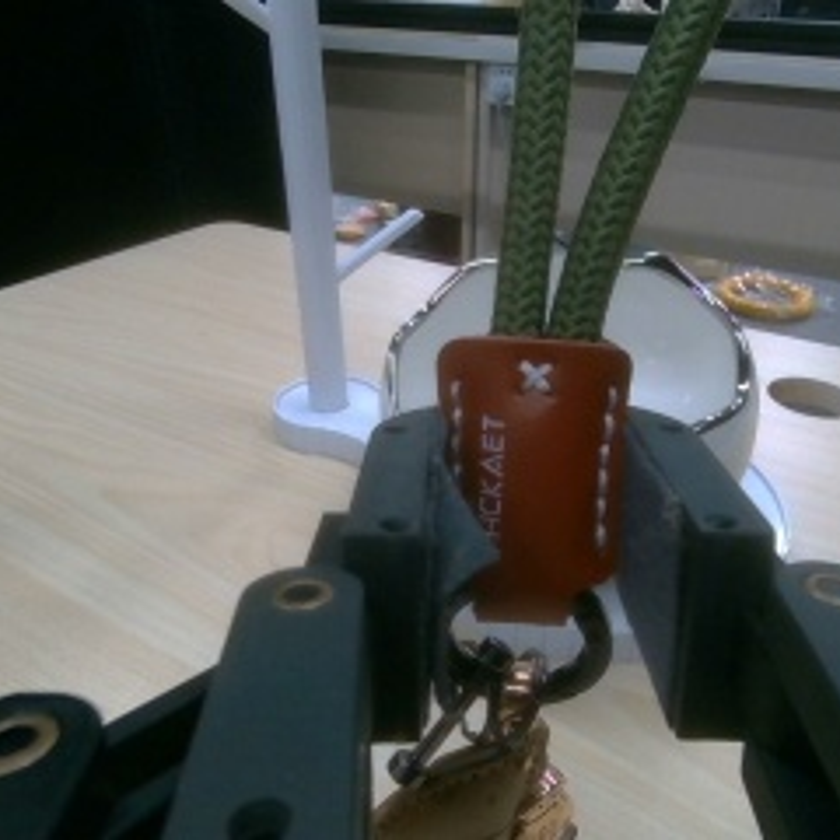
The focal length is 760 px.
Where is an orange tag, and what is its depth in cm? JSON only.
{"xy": [533, 393], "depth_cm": 7.6}
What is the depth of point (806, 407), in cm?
42.5
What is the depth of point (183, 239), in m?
0.669
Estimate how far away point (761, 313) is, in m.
2.149
